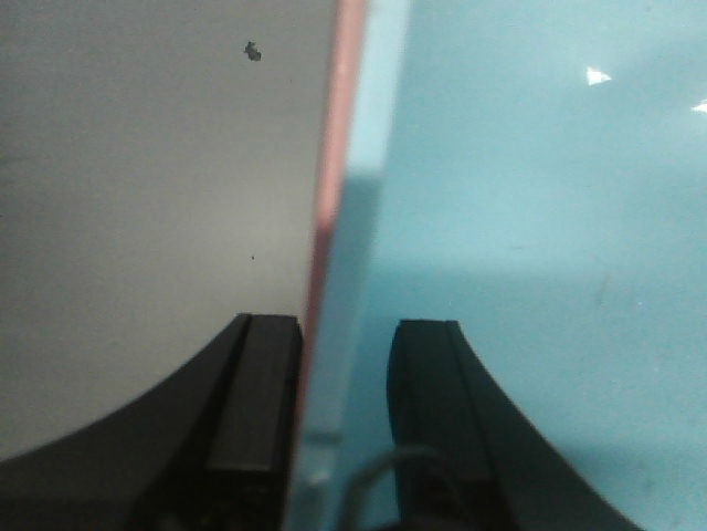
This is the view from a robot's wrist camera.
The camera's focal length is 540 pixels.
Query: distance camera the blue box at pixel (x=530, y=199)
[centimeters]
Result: 18.3 centimeters.
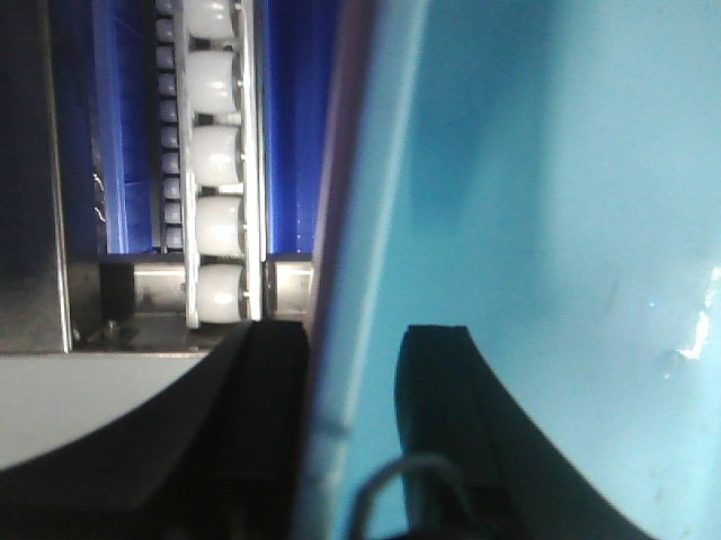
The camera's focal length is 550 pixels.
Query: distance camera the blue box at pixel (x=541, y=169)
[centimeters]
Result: 18.2 centimeters.
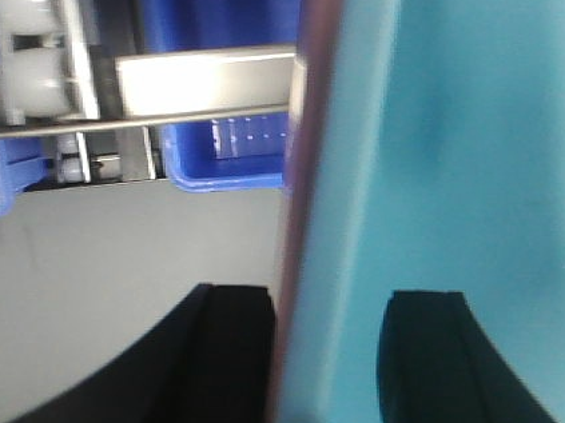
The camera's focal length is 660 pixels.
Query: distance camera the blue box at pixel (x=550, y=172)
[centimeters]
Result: 17.1 centimeters.
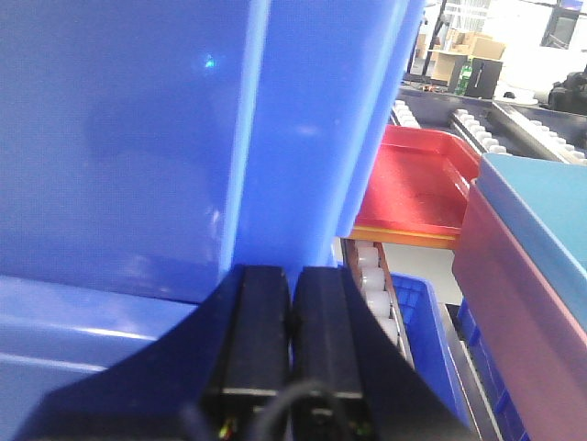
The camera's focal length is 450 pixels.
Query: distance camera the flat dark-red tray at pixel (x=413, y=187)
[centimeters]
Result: 63.9 centimeters.
